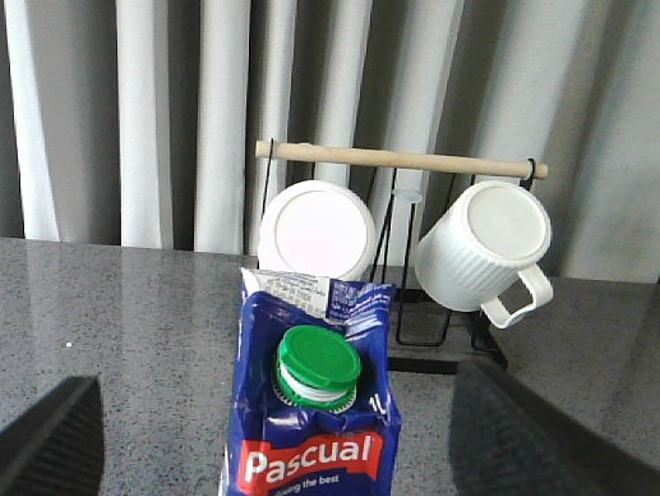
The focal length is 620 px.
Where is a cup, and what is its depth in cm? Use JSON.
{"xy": [490, 237], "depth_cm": 46.5}
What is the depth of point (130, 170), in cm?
67.3
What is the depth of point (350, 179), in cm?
67.5
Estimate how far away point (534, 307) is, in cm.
46.7
